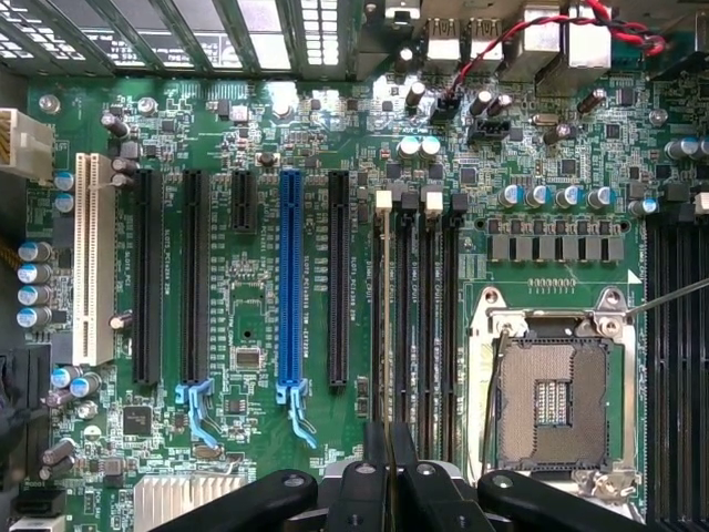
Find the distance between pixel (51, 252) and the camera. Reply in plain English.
I'd estimate 18.8 cm.
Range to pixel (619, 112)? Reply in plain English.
Approximately 20.0 cm.
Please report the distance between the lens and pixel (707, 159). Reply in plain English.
19.9 cm or so.
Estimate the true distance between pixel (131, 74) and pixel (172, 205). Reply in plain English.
Around 6.1 cm, point to point.
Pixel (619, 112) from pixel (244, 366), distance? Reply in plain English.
Somewhere around 20.7 cm.
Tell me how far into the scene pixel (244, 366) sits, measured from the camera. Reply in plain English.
The depth is 19.2 cm.
